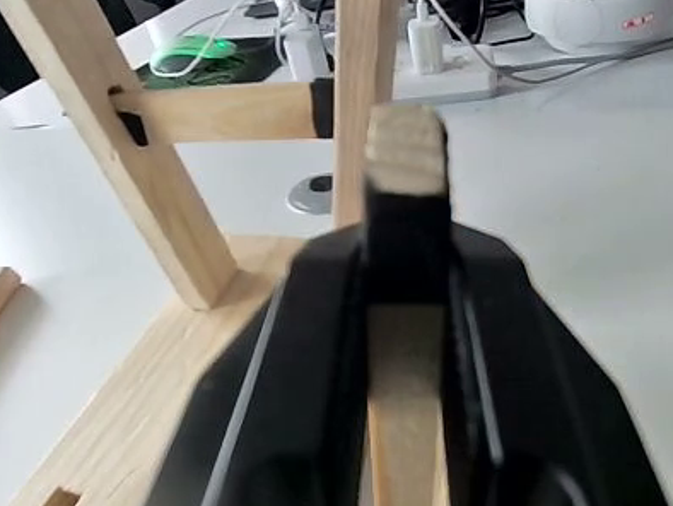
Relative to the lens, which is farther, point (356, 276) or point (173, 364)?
point (173, 364)

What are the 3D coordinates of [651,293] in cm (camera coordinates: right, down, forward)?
(17.4, 2.2, 27.2)

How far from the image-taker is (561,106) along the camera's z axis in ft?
1.486

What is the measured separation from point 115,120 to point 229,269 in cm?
10.4

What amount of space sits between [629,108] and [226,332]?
0.382m

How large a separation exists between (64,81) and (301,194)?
201mm

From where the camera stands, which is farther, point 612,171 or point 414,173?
point 612,171

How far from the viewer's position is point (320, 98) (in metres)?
0.221

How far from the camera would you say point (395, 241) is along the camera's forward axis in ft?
0.256

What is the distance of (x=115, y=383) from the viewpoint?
280 millimetres

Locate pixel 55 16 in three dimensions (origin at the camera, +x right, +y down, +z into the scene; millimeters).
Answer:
(-123, -104, 236)

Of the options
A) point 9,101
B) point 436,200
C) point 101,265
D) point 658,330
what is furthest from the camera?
point 9,101

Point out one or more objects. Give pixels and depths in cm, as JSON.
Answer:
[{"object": "short crossbar", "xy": [407, 154], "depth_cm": 8.0}]

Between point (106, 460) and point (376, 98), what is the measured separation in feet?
0.650

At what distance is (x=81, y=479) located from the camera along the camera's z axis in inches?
9.68

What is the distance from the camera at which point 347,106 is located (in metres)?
0.207

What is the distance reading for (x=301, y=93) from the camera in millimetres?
224

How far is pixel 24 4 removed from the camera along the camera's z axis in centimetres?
22.9
